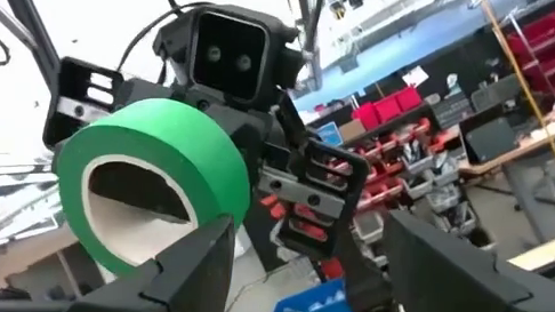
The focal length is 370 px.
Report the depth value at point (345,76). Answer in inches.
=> 185.8 inches
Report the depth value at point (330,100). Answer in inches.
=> 186.6 inches
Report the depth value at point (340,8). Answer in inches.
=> 180.6 inches
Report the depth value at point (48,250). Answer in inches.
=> 167.9 inches
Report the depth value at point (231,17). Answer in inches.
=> 7.6 inches
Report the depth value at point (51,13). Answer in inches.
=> 96.0 inches
